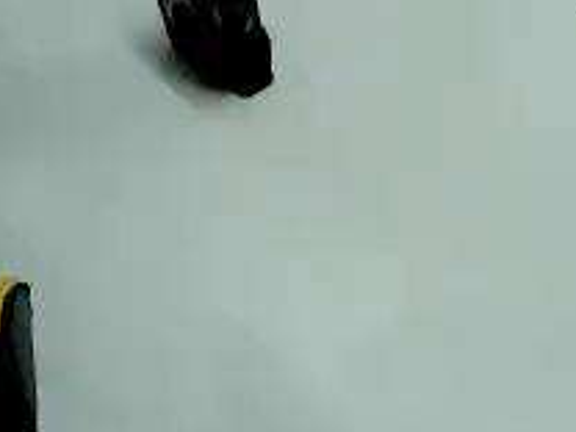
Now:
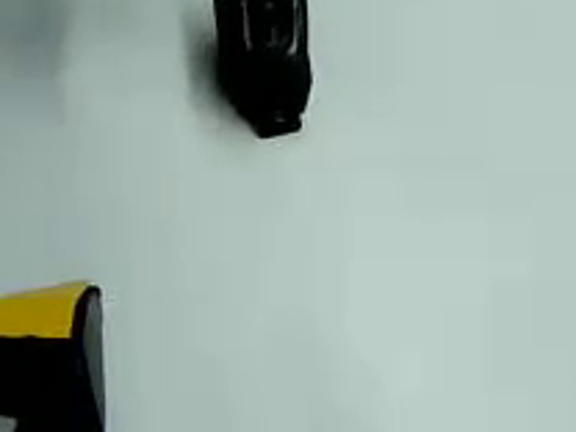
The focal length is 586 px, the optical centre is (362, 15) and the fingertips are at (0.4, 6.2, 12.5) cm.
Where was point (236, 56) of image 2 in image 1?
[208, 41]
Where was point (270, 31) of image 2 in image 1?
[237, 10]
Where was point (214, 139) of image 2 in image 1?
[211, 112]
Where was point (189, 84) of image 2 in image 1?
[166, 85]
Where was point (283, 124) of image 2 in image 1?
[261, 81]
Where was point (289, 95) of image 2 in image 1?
[258, 57]
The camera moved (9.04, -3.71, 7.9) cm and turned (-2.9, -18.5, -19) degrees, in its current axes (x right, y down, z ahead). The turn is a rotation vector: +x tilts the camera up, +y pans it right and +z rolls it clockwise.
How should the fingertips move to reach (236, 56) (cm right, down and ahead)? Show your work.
Same point in image 1: (208, 41)
Lens distortion: small
Without the rotation = (208, 41) rotated by (2.9, 18.5, 19) degrees = (402, -8)
Parallax in x = 402 − 236 = 166 px
Pixels from centre = 402 − 362 = 40 px
Depth = (focal length × move right − pixels from centre × move ahead) / parallax = (586 × 9.04 − 40 × 7.9) / 166 = (5297.44 − 316) / 166 = 4981.44 / 166 = 30.0 cm
Right of the camera ≈ -6.6 cm
Down from the camera ≈ 2.2 cm
Offset = (right, down, depth) − fingertips = (-6.6, 2.2, 30.0) − (0.4, 6.2, 12.5) = (-7.0, -4.0, 17.5) cm
Between the fingers? no
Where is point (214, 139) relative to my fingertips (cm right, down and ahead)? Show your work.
Same point in image 1: (211, 112)
Lens distortion: small
Without the rotation = (211, 112) rotated by (2.9, 18.5, 19) degrees = (383, 58)
Parallax in x = 383 − 214 = 169 px
Pixels from centre = 383 − 362 = 21 px
Depth = (focal length × move right − pixels from centre × move ahead) / parallax = (586 × 9.04 − 21 × 7.9) / 169 = (5297.44 − 165.9) / 169 = 5131.54 / 169 = 30.4 cm
Right of the camera ≈ -8.0 cm
Down from the camera ≈ 6.7 cm
Offset = (right, down, depth) − fingertips = (-8.0, 6.7, 30.4) − (0.4, 6.2, 12.5) = (-8.4, 0.5, 17.9) cm
Between the fingers? no
